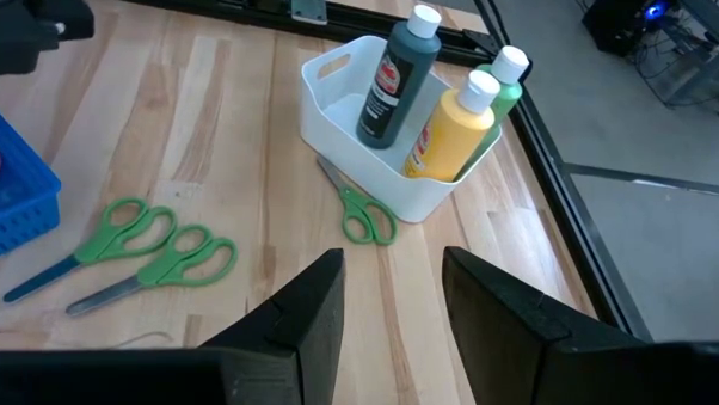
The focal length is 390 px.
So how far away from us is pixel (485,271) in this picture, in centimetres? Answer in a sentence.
The distance from the camera to pixel (485,271) is 9.0 centimetres.

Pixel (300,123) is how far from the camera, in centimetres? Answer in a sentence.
The distance between the lens and pixel (300,123) is 43.0 centimetres.

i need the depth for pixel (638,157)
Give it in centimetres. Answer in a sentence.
Pixel (638,157) has a depth from the camera of 229.4 centimetres.

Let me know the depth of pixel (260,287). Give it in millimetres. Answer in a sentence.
The distance between the lens and pixel (260,287) is 331 millimetres.

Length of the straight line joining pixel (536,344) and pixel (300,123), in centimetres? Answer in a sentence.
The segment joining pixel (536,344) and pixel (300,123) has a length of 39.3 centimetres.

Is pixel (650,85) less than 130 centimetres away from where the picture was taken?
no

